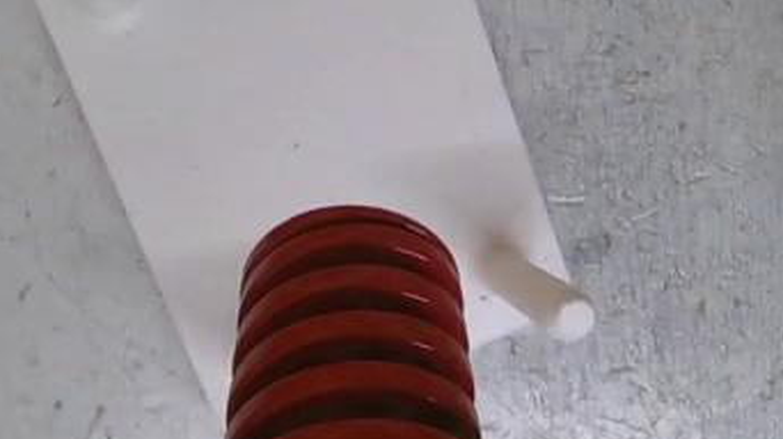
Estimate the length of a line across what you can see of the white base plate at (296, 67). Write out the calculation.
Actual size ≈ 11.9 cm
Edges: (121, 195), (493, 60)
Size in pixels = sqrt((493 - 121)^2 + (195 - 60)^2) = 396 px
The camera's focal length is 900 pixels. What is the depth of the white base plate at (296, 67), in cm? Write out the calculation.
Distance = focal length * actual size / size in pixels = 900 * 11.9 / 396 = 27.0 cm
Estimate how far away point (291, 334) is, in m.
0.098
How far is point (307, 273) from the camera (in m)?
0.109
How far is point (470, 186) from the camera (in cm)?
27.6
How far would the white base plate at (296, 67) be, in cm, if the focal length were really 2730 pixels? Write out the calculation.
Distance = focal length * actual size / size in pixels = 2730 * 11.9 / 396 = 82.0 cm
